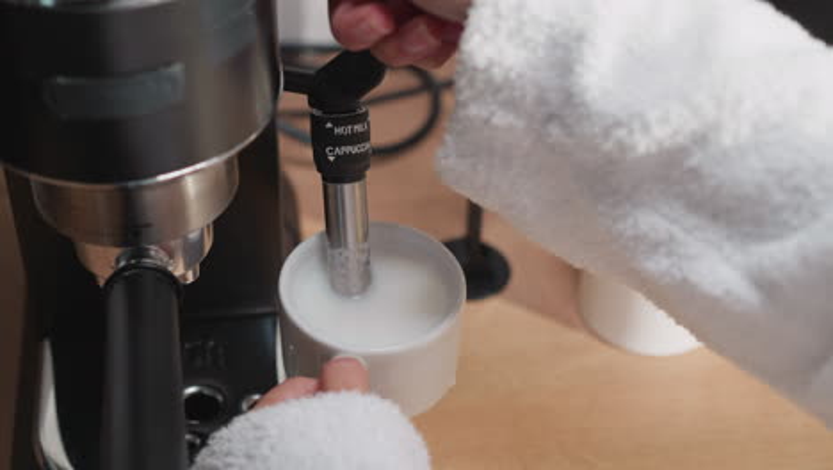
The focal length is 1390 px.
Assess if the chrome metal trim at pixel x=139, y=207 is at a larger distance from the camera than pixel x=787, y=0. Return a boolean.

False

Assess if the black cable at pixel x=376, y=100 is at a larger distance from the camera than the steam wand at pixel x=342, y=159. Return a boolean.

True

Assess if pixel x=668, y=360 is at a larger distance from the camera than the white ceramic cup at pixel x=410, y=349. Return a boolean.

True

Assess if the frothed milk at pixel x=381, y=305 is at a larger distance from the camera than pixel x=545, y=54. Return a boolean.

True

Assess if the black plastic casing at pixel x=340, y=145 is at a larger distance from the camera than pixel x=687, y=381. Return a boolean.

False

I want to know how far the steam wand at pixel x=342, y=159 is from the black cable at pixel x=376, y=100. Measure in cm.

Straight line: 31.4 cm.

